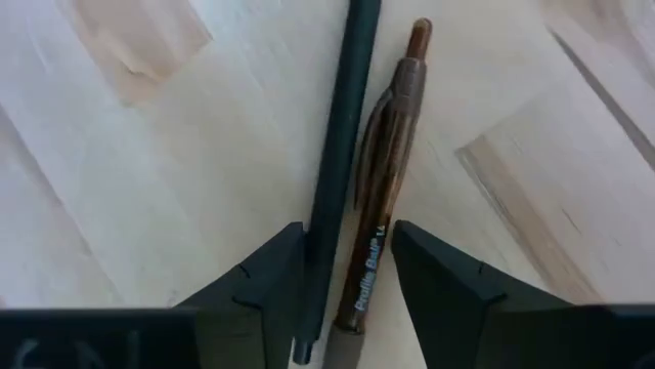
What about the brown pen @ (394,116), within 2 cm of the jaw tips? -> no
